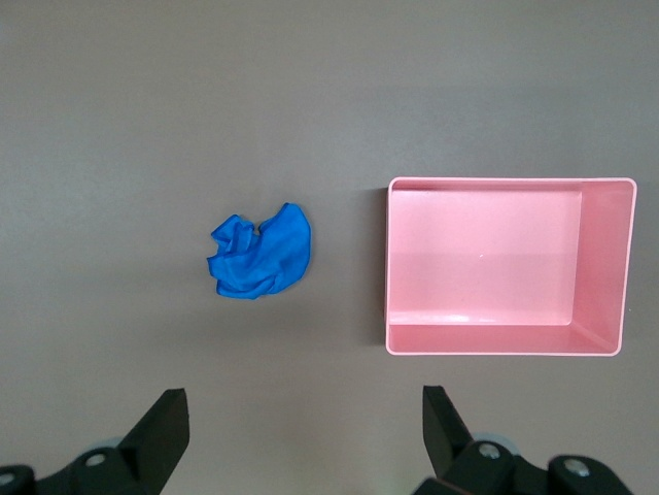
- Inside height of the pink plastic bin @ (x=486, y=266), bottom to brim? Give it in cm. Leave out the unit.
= 9.2
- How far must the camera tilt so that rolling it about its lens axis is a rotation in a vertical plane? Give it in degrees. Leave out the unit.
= 82
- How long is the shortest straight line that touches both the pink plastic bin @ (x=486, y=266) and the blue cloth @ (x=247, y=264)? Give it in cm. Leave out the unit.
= 11.6
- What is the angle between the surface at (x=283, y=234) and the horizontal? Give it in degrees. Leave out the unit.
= 8
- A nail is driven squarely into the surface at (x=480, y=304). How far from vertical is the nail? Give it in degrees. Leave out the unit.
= 1
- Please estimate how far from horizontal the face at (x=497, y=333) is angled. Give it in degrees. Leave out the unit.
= 84
